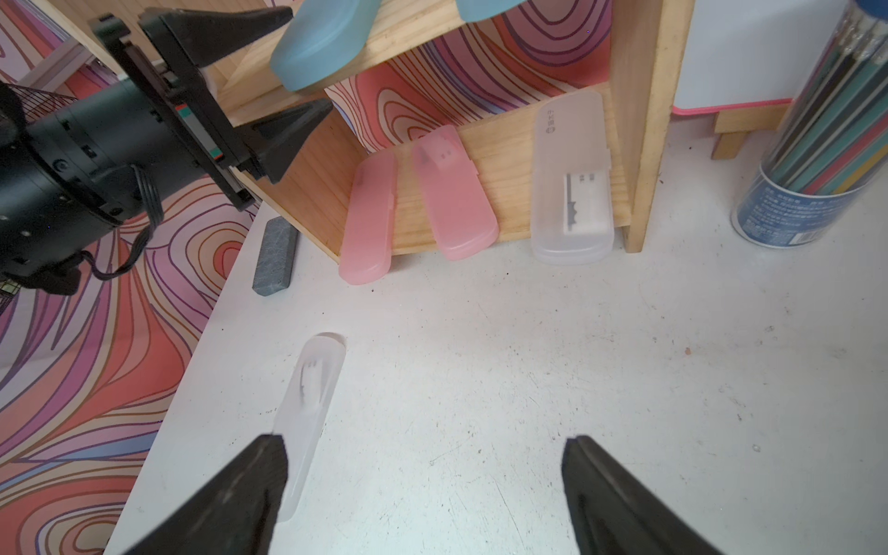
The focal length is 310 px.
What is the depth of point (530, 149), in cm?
39.8
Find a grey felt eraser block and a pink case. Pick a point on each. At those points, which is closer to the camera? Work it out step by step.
Grey felt eraser block: pixel (273, 274), depth: about 58.5 cm
Pink case: pixel (458, 205), depth: about 38.6 cm
Depths: 38.6 < 58.5
Answer: pink case
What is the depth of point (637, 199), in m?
0.285
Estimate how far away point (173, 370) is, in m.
0.631
